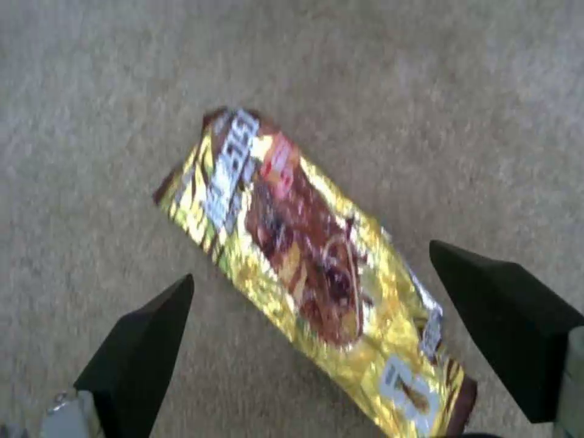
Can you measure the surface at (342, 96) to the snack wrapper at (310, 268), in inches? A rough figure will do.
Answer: 4 in
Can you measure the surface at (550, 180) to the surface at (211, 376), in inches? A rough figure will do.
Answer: 9 in
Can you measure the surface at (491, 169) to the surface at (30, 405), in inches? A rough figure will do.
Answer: 11 in
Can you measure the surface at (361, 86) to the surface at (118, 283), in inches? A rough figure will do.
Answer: 7 in
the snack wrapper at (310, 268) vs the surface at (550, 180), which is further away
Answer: the surface at (550, 180)
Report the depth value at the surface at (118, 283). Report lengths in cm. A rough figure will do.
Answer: 17 cm
